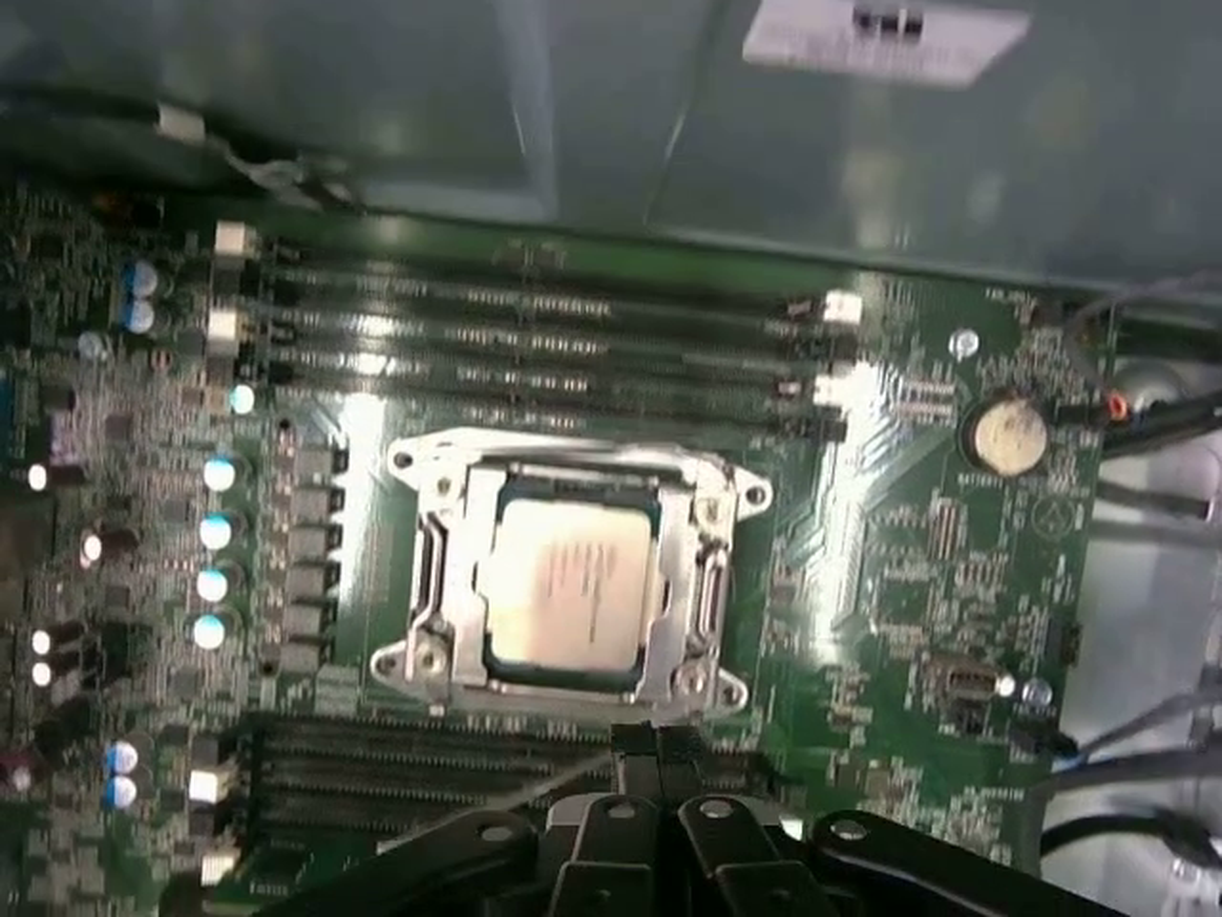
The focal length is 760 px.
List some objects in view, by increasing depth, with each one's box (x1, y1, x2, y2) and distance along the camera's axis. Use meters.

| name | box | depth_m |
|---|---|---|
| white label sticker | [743, 0, 1031, 88] | 0.091 |
| black cable | [1031, 747, 1222, 799] | 0.174 |
| cylindrical capacitor | [27, 462, 88, 491] | 0.187 |
| cylindrical capacitor | [122, 260, 160, 298] | 0.188 |
| cylindrical capacitor | [122, 298, 157, 334] | 0.189 |
| cylindrical capacitor | [82, 527, 139, 564] | 0.191 |
| cylindrical capacitor | [31, 621, 86, 657] | 0.192 |
| cylindrical capacitor | [202, 455, 248, 493] | 0.193 |
| cylindrical capacitor | [31, 648, 82, 688] | 0.194 |
| green motherboard | [0, 183, 1100, 915] | 0.194 |
| cylindrical capacitor | [199, 512, 246, 550] | 0.194 |
| cylindrical capacitor | [197, 564, 244, 604] | 0.195 |
| cylindrical capacitor | [40, 384, 76, 413] | 0.198 |
| cylindrical capacitor | [103, 776, 137, 810] | 0.198 |
| silver CPU processor | [370, 428, 773, 722] | 0.199 |
| black cable | [1062, 271, 1222, 394] | 0.207 |
| black cable | [1041, 812, 1222, 869] | 0.227 |
| black cable | [1096, 480, 1212, 522] | 0.228 |

